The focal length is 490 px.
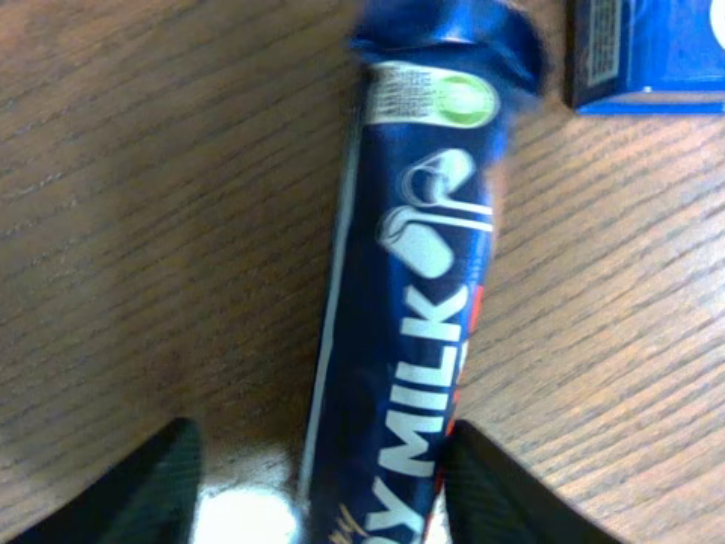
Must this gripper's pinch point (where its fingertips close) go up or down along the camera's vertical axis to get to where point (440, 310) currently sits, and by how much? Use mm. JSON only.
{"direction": "up", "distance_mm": 28}

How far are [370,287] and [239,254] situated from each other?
3.2 cm

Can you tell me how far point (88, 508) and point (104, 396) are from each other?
4.1 cm

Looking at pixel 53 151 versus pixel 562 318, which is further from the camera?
pixel 562 318

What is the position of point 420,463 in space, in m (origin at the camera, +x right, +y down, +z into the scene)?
(0.009, 0.032, 0.082)

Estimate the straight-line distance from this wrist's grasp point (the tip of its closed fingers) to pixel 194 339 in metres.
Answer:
0.032

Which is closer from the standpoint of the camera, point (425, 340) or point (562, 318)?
point (425, 340)

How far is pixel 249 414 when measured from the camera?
100 millimetres

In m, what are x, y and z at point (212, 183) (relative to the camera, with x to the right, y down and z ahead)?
(-0.030, -0.018, 0.095)

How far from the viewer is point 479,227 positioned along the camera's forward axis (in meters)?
0.077

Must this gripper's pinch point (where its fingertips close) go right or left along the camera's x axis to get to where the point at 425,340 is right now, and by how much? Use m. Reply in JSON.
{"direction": "right", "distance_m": 0.019}

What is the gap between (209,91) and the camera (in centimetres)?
9.4

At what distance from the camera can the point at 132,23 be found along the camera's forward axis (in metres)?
0.091

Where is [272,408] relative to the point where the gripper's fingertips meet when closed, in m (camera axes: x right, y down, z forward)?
(-0.009, -0.005, 0.006)

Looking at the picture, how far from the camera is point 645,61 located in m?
0.089

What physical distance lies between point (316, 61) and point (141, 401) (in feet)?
0.253

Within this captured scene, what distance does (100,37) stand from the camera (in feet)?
0.294

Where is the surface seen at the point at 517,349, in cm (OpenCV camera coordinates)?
(3.3, 1.7, 11.0)

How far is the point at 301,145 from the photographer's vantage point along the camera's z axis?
0.098 meters

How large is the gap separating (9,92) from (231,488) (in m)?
0.090

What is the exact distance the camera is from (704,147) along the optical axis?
0.114 meters

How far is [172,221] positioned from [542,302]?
8.0 centimetres

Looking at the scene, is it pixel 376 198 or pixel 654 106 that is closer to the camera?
pixel 376 198

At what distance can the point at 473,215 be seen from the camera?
0.252 feet

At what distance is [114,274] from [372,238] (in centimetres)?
5.3
